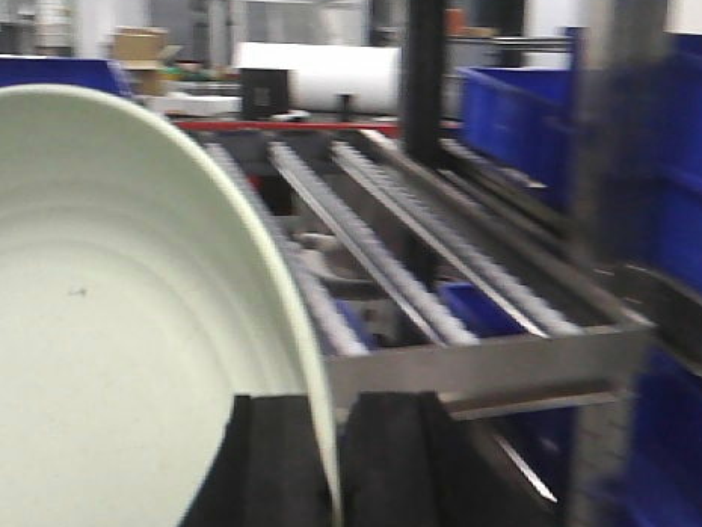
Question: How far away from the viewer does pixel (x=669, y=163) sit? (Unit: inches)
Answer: about 38.2 inches

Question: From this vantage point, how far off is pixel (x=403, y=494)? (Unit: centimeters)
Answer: about 8.8 centimeters

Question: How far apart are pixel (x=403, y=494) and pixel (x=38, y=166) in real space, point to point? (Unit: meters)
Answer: about 0.126 meters

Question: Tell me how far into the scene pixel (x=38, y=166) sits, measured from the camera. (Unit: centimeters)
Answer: about 17.3 centimeters

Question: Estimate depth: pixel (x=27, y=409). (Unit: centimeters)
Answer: about 17.0 centimeters

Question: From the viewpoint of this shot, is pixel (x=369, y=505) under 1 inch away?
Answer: no

